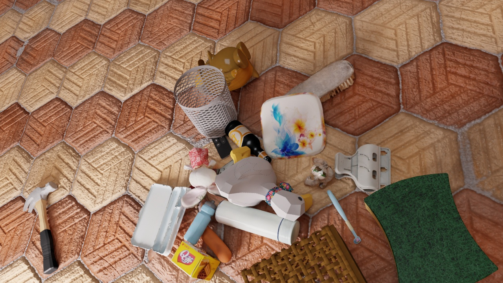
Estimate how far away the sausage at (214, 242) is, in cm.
101.3
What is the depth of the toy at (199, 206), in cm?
106.3
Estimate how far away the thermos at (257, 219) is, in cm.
97.6
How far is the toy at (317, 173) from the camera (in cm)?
95.6
